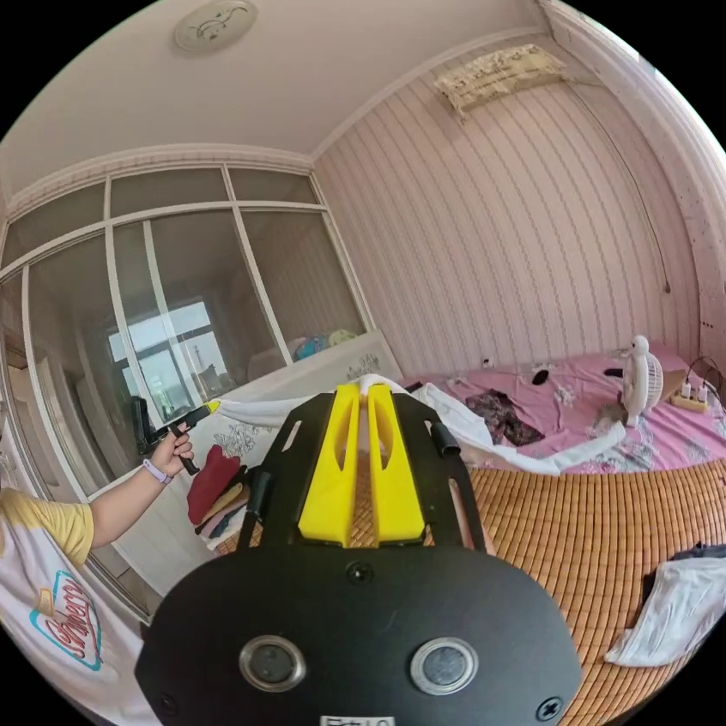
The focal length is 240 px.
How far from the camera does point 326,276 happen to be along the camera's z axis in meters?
2.17

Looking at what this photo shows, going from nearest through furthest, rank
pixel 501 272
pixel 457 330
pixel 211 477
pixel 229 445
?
pixel 211 477 → pixel 229 445 → pixel 501 272 → pixel 457 330

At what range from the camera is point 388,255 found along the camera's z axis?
81.29 inches

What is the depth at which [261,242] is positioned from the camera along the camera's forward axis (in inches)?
67.98

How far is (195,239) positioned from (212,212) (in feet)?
0.93

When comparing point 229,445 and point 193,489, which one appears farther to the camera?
point 229,445

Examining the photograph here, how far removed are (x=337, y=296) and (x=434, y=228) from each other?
1.05 meters

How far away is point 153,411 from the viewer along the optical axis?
1.07 metres

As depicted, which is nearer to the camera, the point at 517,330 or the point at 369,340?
the point at 517,330

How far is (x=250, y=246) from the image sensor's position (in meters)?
1.61

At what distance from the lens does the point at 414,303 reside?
81.49 inches

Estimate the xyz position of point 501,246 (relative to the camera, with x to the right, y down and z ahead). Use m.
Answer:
(1.000, -0.858, 1.490)

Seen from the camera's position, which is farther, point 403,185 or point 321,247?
point 321,247

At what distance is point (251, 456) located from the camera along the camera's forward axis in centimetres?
129.9

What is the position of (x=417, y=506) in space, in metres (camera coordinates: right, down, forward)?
(0.016, 0.040, 0.060)

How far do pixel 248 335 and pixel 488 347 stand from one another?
5.930ft

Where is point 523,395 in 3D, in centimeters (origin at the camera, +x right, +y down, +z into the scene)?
(89.9, 16.4, 117.8)

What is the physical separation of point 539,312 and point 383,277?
4.434 ft

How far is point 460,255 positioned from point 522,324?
2.292ft

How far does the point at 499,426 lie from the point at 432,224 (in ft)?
5.25

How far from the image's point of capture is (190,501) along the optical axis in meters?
0.90

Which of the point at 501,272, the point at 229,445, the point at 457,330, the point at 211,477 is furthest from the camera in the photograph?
the point at 457,330

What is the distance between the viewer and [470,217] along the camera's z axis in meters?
1.55
